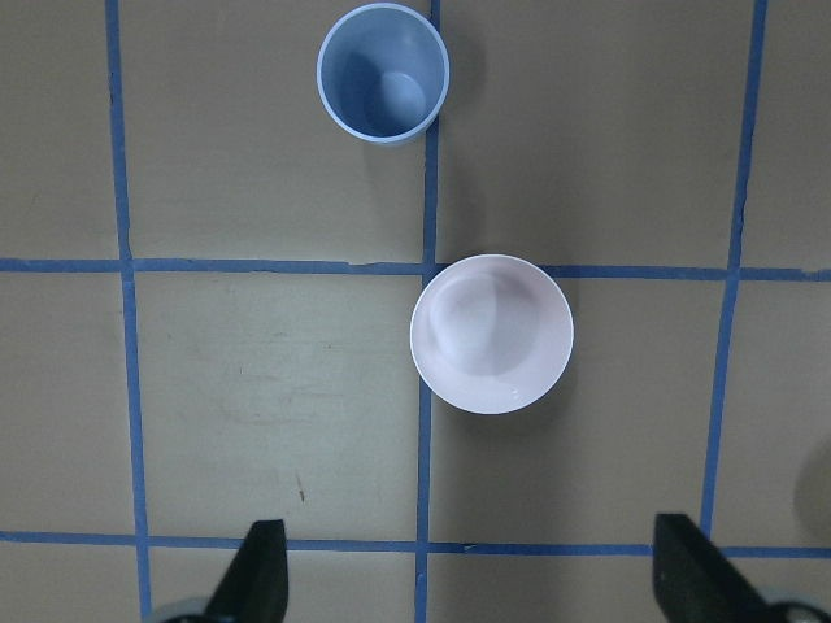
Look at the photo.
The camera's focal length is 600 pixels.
<question>What forward advance puts the fingertips level with the cup @ column 382, row 59? Use a full sentence.</question>
<answer>The cup @ column 382, row 59 lies ahead of the gripper tips, along the gripper axis, by 28.9 centimeters.</answer>
<question>What is the up/down distance the TCP must travel in the tool frame to align with the cup @ column 382, row 59? Use a full sentence.</question>
<answer>In the gripper's own frame, the cup @ column 382, row 59's up/down displacement from the approach line is 20.6 centimeters up.</answer>
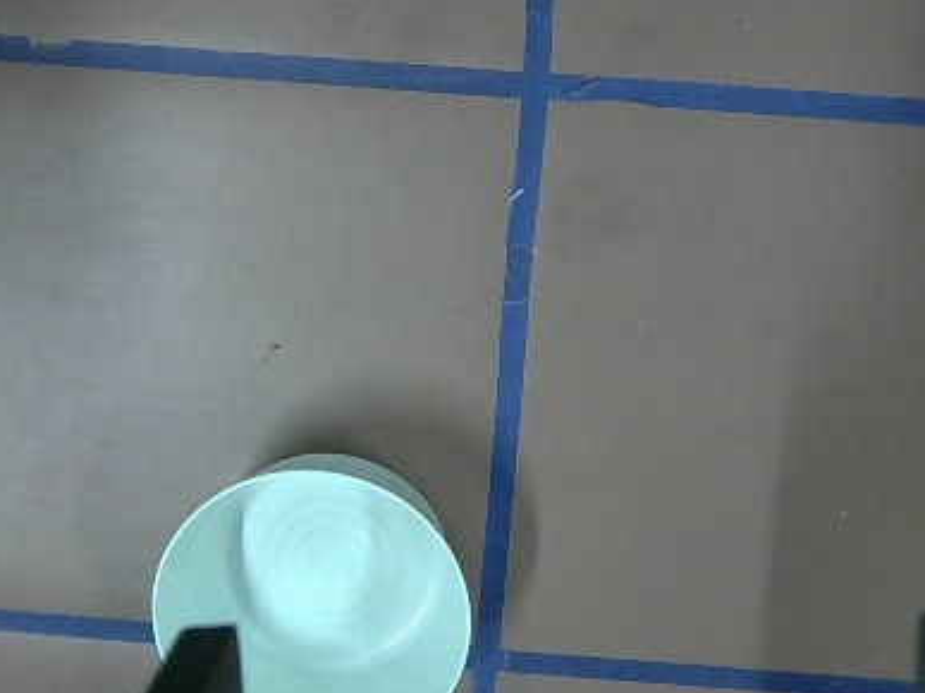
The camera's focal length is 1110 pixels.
<question>What forward advance puts the fingertips level with the mint-green bowl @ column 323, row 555? Use a full sentence.</question>
<answer>The mint-green bowl lies ahead of the gripper tips, along the gripper axis, by 28.5 centimeters.</answer>
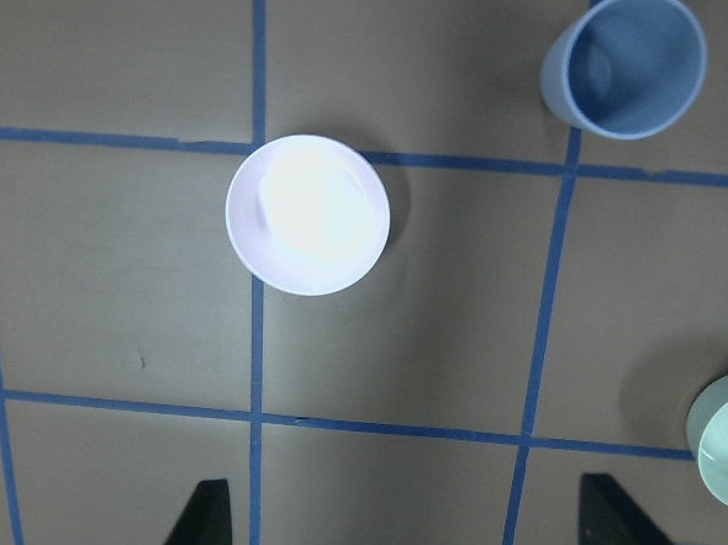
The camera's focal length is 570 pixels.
<question>What forward advance puts the fingertips level with the cup @ column 718, row 411? Use a full sentence.</question>
<answer>The cup @ column 718, row 411 lies ahead of the gripper tips, along the gripper axis, by 28.4 centimeters.</answer>
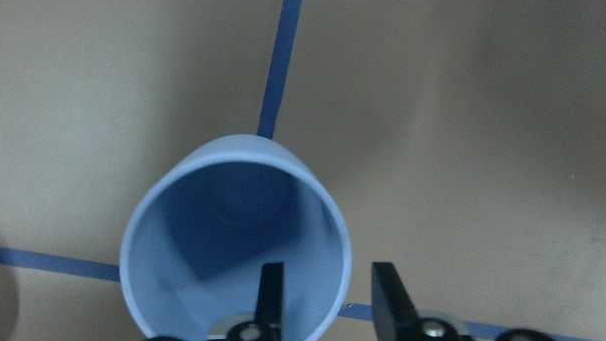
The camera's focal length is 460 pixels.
<question>What forward advance puts the fingertips level with the cup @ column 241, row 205? Use a full sentence.</question>
<answer>The cup lies ahead of the gripper tips, along the gripper axis, by 9.9 centimeters.</answer>
